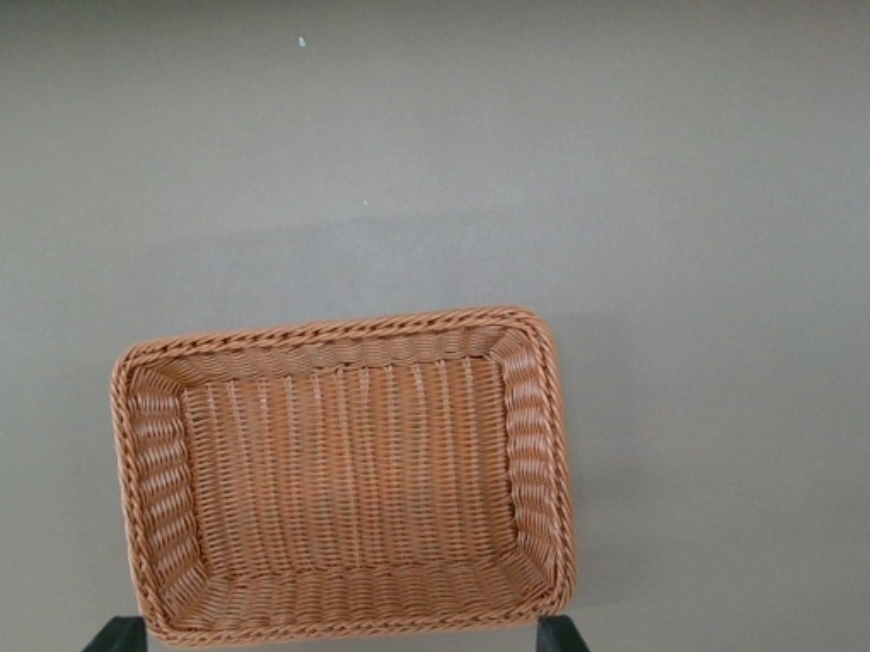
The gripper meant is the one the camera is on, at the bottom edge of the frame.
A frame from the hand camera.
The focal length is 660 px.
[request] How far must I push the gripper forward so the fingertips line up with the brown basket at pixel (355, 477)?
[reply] 383mm more.
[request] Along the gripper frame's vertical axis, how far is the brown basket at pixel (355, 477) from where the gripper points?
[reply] It's 51mm down in the gripper's frame.
